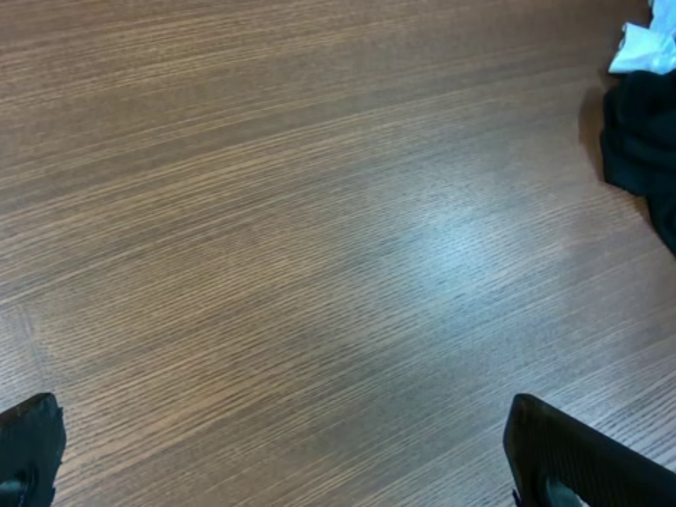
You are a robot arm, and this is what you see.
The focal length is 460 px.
Would the hand remain short of the cloth at pixel (671, 113) following a 400 mm forward move along its axis? Answer yes or no.
No.
Sideways and up-down adjustment to point the claw at the cloth at pixel (671, 113)? In mm, please. Roughly is fine.
Move 295 mm to the right and 17 mm up.
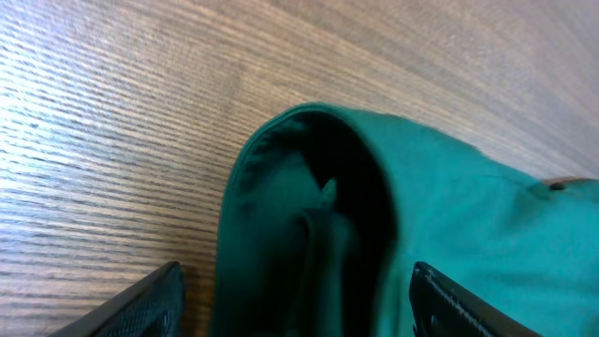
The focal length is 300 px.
Would the hand remain short of the green fabric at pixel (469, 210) following a 100 mm forward move along its axis? Answer yes or no.
No.
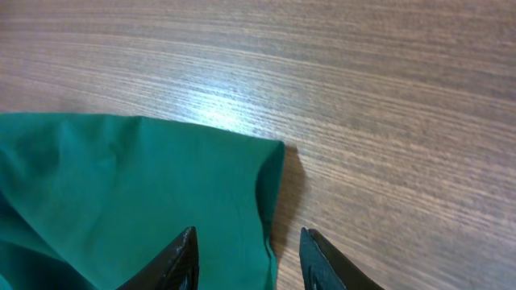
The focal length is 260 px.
Would the hand remain short of the green fabric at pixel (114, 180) following a 60 mm forward move along its axis? Answer yes or no.
Yes.
